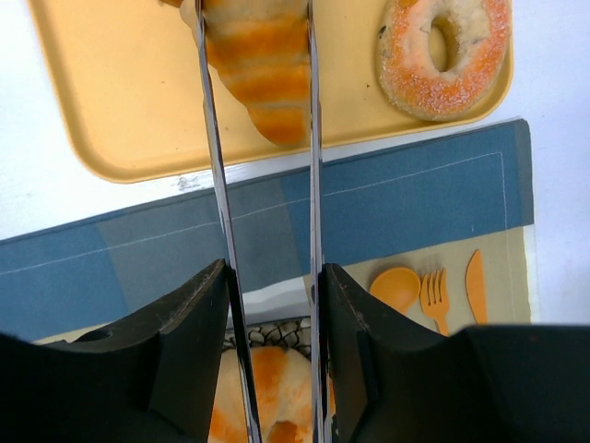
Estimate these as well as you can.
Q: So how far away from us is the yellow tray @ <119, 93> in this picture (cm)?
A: approx. 24.1cm
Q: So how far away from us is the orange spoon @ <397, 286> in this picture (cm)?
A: approx. 27.7cm
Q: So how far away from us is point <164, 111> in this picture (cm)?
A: approx. 24.6cm
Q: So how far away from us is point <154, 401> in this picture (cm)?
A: approx. 7.0cm
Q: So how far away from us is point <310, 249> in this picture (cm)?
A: approx. 27.5cm
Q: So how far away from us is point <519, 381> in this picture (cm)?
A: approx. 3.1cm
